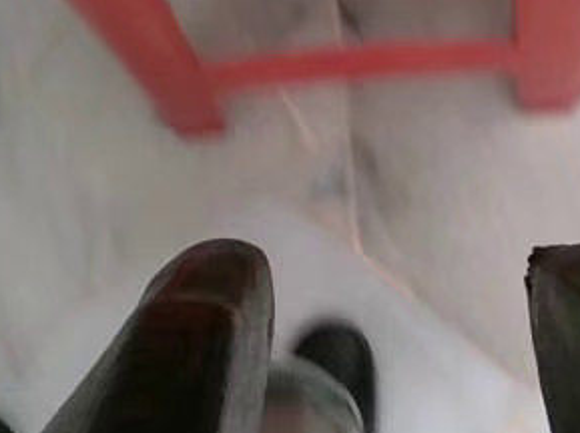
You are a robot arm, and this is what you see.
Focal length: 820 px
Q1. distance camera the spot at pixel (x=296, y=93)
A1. I'd estimate 64.2 cm.

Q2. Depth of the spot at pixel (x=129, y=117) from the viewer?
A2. The camera is 66.3 cm from the spot at pixel (x=129, y=117).

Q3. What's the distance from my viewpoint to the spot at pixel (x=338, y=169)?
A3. 63.3 cm, roughly.

